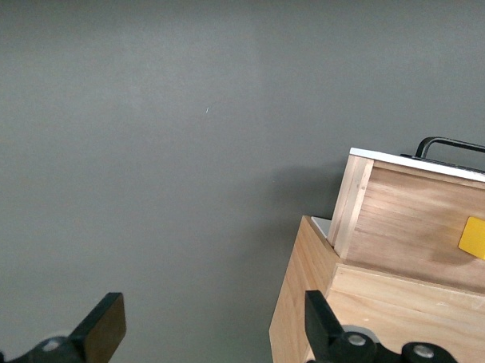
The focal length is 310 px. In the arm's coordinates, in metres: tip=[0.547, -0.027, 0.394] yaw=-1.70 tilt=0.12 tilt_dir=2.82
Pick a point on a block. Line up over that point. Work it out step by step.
Block: pixel (474, 242)
Going straight down, the gripper lands at: (235, 182)
Gap right in the image ~ 0.340 m
Gap up in the image ~ -0.069 m
Image right, in the arm's axes = (cos(yaw), sin(yaw)) = (cos(-1.70), sin(-1.70)) = (-0.129, -0.992)
Image up, in the arm's axes = (-sin(yaw), cos(yaw)) = (0.992, -0.129)
Move = gap right * image right + gap up * image up = 0.340 * (-0.129, -0.992) + (-0.069) * (0.992, -0.129) = (-0.112, -0.328) m
Goal = tip + move = (0.547, -0.027) + (-0.112, -0.328) = (0.435, -0.355) m
Distance to move = sqrt((-0.112)**2 + (-0.328)**2) = 0.347 m
Lined up to begin with (within 0.02 m)? 0.347 >= 0.02, so no
